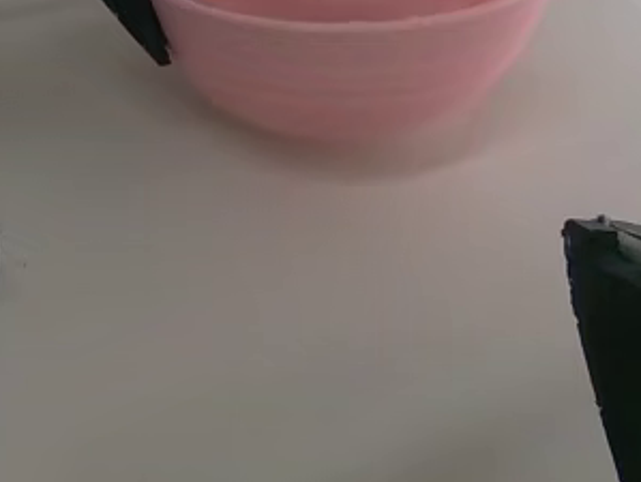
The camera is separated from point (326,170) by 277 mm.
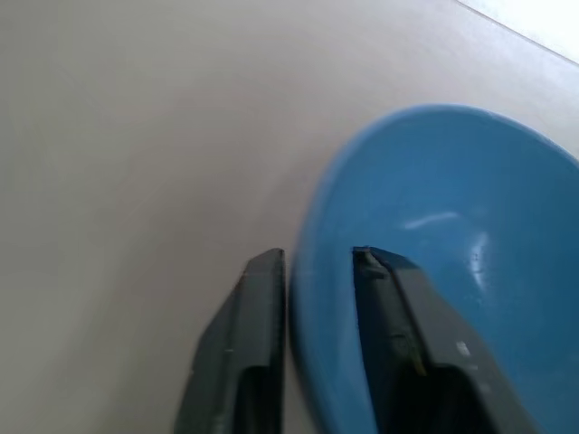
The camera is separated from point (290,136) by 164 mm.
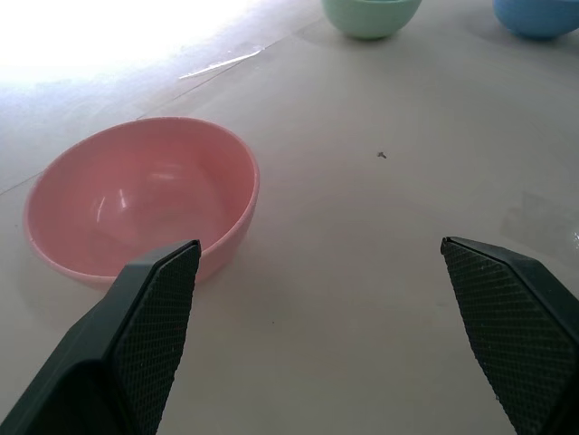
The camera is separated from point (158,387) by 71 mm.
